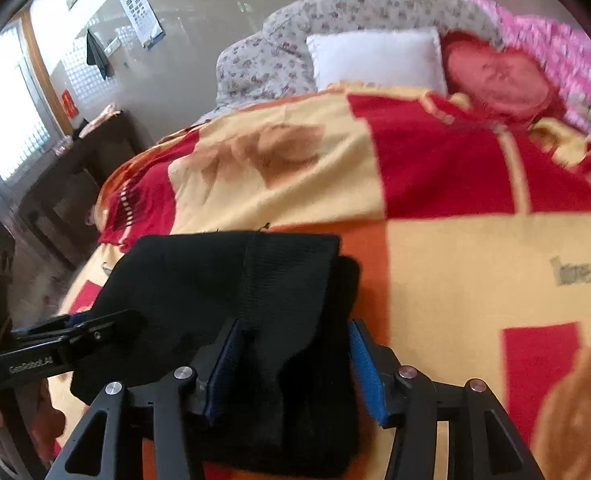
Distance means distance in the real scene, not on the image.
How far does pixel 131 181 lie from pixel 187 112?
1.21m

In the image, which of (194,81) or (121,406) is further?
(194,81)

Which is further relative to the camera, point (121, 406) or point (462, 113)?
point (462, 113)

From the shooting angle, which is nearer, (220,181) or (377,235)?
(377,235)

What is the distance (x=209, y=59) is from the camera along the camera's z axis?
39.23 inches

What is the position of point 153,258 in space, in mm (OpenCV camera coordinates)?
(-106, 12, 164)

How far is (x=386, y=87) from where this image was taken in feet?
1.16

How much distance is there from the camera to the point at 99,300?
0.16 metres

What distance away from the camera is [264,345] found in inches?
4.27

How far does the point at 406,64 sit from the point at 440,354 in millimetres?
687

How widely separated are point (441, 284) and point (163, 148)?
0.65m

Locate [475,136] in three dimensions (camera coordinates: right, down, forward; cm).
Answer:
(15.7, -9.6, 16.3)

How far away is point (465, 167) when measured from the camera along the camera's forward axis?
0.17 metres

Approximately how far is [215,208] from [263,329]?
18.2cm

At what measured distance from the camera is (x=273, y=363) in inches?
3.95

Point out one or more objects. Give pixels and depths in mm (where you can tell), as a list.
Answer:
- dark wooden cabinet (68, 186)
- pants (249, 298): 127 mm

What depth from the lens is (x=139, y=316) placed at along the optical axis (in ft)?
0.47

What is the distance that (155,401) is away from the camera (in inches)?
2.13
